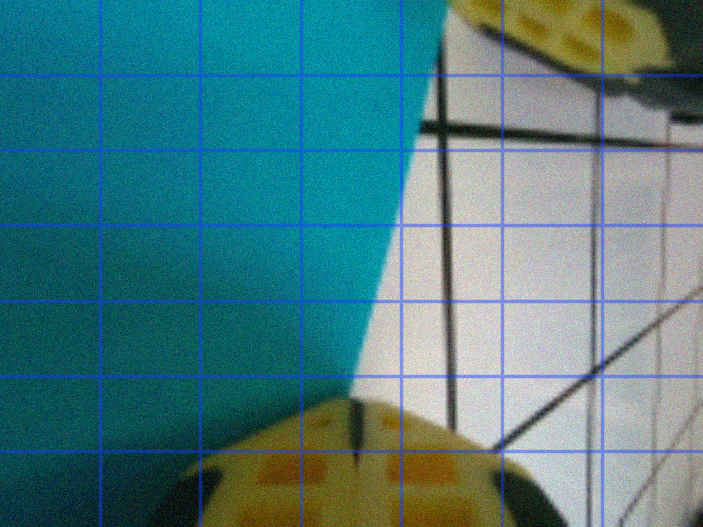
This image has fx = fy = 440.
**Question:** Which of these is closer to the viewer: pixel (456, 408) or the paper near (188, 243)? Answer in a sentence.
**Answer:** The paper near (188, 243) is nearer the lens.

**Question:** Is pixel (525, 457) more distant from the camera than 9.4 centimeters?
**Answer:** yes

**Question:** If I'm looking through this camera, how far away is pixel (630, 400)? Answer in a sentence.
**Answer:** I'd estimate 23.1 centimeters.

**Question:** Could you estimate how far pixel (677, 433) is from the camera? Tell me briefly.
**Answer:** 30.9 centimeters from the camera.

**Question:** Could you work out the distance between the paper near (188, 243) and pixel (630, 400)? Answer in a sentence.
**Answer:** It comes to 25.1 centimeters.

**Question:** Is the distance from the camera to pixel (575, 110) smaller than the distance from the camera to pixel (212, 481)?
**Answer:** no

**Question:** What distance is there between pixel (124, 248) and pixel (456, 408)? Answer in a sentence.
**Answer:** That's roughly 9.9 centimeters.

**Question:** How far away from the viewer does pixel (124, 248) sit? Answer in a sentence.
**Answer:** I'd say 6.2 centimeters.

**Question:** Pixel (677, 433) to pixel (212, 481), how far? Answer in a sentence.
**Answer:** It comes to 36.7 centimeters.

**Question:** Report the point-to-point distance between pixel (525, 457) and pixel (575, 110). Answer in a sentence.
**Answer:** The distance is about 12.9 centimeters.

